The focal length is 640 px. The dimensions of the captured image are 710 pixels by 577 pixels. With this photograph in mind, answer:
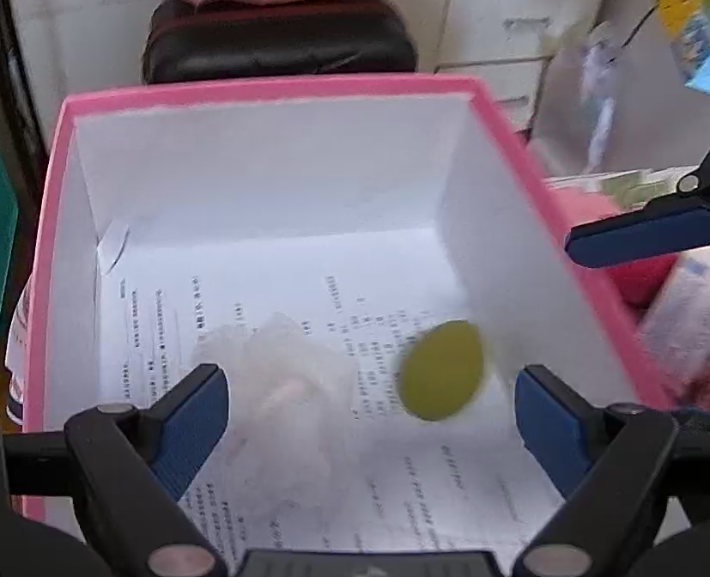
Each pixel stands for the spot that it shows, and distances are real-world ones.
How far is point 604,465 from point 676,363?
0.27 meters

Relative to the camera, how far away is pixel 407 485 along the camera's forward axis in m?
0.28

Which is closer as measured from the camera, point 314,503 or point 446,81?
point 314,503

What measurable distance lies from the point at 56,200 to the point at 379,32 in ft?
2.11

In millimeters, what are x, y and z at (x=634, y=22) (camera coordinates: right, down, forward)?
(515, -478, 1021)

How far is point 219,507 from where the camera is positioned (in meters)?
0.27

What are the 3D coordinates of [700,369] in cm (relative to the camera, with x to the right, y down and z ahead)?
(18.4, 4.7, 30.6)

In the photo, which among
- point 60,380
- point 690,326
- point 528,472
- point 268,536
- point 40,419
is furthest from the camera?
point 690,326

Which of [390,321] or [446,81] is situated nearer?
[446,81]

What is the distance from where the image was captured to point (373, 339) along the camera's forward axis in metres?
0.33

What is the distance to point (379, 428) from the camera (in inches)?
11.79

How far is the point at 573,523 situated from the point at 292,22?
785 millimetres

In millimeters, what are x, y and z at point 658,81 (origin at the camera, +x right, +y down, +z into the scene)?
(540, -356, 1002)

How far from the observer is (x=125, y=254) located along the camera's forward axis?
1.107 ft

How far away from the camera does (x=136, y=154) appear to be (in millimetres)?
291

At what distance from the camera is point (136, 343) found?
0.31 m

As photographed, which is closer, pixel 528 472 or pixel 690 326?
pixel 528 472

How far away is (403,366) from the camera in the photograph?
0.993 ft

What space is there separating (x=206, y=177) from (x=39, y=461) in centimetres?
24.0

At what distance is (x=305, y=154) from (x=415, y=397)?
5.18 inches

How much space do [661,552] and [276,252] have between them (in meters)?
0.31

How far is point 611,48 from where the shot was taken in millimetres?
1078

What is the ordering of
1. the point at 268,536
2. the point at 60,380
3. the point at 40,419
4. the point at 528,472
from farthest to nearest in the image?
the point at 528,472
the point at 268,536
the point at 60,380
the point at 40,419
